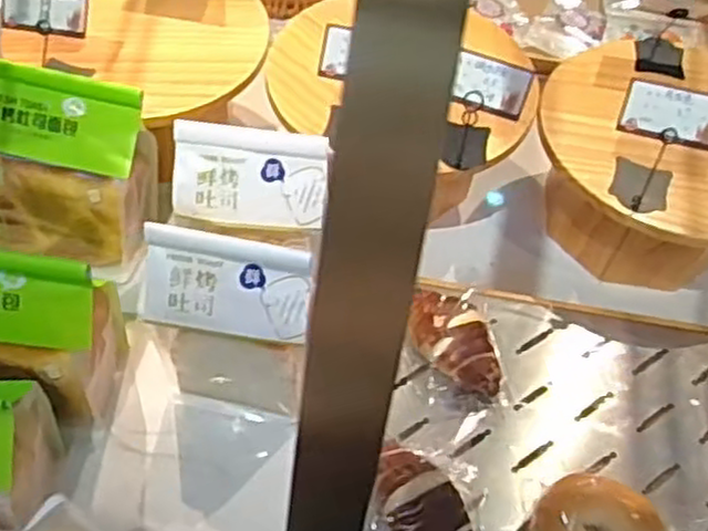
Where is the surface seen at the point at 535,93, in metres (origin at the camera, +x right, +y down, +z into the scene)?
(0.191, -0.181, 0.843)

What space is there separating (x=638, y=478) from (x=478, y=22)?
563mm

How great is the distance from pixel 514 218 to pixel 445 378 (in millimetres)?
261

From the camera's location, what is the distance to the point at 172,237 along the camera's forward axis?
2.098 ft

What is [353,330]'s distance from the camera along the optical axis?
250mm

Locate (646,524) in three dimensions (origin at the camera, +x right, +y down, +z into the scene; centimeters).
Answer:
(23.1, 20.6, 64.4)

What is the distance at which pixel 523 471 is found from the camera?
0.701 metres

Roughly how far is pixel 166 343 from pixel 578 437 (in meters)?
0.378

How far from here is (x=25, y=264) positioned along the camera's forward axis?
62.2 cm

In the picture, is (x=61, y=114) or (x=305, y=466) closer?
(x=305, y=466)

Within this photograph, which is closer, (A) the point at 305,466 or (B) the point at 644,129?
(A) the point at 305,466

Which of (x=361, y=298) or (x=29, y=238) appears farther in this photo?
(x=29, y=238)

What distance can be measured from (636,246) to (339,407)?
63.8 centimetres

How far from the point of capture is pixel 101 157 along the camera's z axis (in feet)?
2.479

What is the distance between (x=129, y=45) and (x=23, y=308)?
13.40 inches

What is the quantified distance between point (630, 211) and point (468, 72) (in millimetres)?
200

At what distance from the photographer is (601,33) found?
1.122 metres

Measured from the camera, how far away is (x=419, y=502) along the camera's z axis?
63.2 centimetres

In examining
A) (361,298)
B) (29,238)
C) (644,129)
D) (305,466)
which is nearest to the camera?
(361,298)

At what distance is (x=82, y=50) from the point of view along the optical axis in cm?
83.1

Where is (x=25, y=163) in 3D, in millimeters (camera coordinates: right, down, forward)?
(-322, -100, 763)

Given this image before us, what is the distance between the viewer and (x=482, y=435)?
0.713m

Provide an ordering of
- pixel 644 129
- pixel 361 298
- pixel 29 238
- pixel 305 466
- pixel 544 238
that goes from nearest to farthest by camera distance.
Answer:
pixel 361 298 < pixel 305 466 < pixel 644 129 < pixel 29 238 < pixel 544 238
